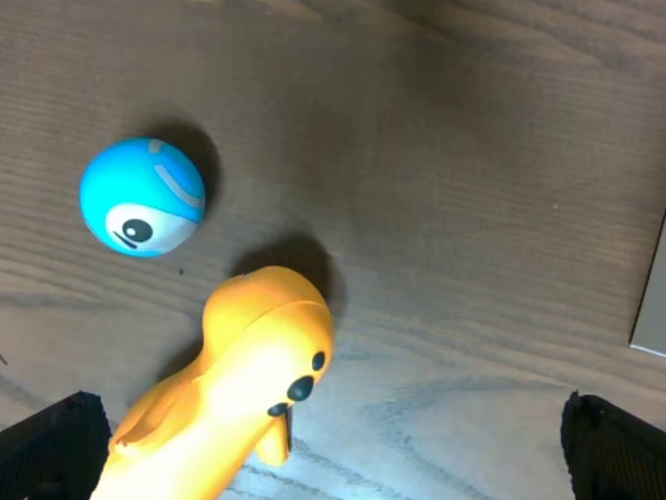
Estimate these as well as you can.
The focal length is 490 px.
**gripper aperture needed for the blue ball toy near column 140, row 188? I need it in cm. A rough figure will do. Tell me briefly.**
6 cm, roughly.

